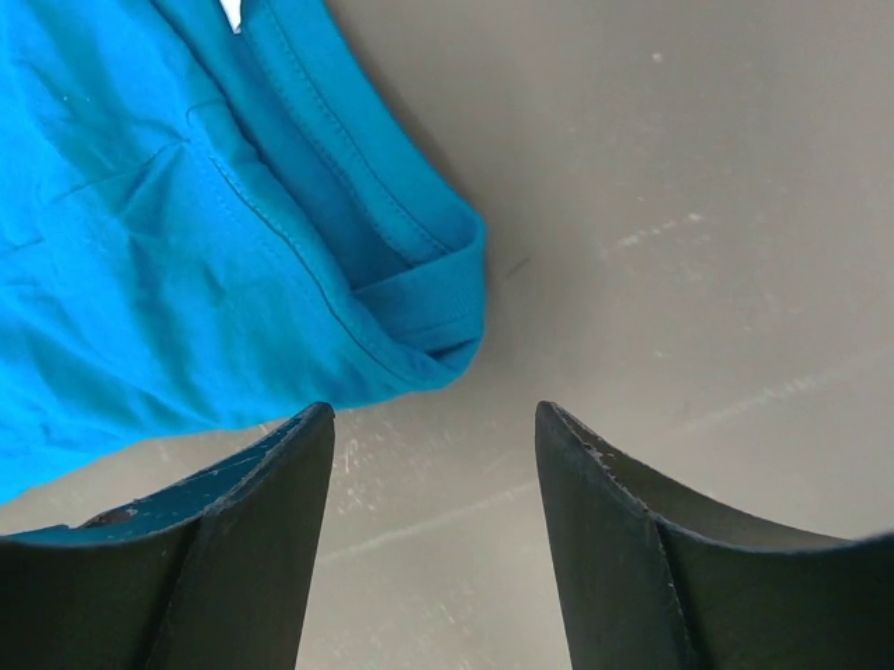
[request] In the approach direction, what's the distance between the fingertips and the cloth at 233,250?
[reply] approximately 1.2 in
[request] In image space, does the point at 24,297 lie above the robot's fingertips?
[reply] yes
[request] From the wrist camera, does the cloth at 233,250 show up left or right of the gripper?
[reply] left
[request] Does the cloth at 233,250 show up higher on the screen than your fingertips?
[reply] yes
